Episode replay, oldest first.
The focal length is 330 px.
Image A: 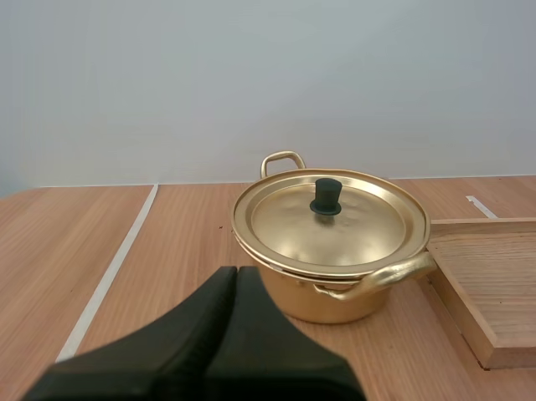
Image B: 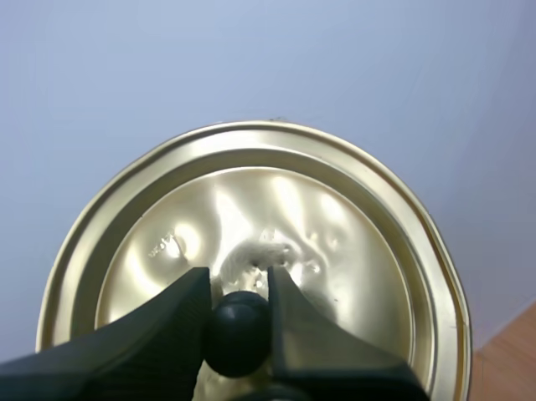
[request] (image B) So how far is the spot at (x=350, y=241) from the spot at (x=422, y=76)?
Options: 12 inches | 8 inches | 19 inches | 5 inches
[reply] 12 inches
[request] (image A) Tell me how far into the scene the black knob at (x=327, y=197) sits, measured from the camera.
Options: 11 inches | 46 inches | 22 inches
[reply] 11 inches
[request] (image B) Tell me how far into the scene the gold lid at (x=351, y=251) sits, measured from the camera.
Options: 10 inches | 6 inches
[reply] 6 inches
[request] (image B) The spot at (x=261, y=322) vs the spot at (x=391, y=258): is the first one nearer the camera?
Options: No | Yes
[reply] Yes
